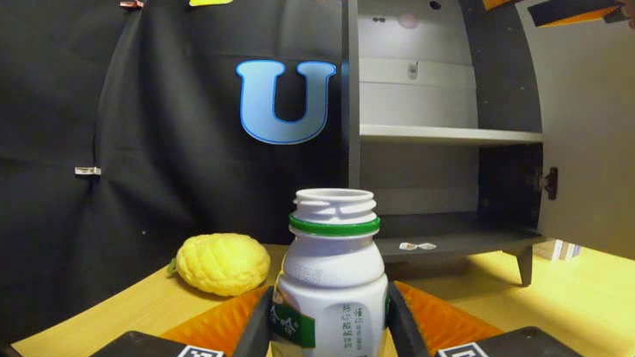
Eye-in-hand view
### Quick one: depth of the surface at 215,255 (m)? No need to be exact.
About 0.48 m

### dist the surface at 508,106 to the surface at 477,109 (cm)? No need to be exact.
About 15 cm

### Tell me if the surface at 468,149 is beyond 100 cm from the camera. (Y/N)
N

